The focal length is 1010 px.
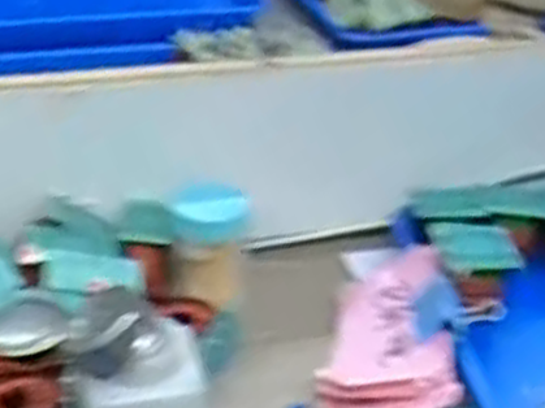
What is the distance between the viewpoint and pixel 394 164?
1.043m

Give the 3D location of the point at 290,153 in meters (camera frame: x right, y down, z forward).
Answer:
(0.021, -0.054, 1.096)

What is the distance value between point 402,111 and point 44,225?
1.625 ft

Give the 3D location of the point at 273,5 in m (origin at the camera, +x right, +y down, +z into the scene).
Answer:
(0.002, -0.215, 1.099)

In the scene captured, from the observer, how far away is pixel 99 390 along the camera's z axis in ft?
1.480

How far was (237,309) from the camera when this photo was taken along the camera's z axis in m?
0.636

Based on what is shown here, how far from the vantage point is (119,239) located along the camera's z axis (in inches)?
23.97

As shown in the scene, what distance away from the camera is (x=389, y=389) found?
0.534 meters

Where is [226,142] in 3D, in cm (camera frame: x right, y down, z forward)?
(-4.8, -6.7, 111.0)

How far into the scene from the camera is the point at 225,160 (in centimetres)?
111.7

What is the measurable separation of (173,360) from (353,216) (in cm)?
64.4

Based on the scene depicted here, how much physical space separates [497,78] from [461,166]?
4.38 inches

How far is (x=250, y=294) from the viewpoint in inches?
25.47

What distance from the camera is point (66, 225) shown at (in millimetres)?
615

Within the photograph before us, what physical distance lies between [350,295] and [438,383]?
119 mm

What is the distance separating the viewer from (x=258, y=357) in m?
0.600

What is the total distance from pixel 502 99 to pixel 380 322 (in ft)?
1.300
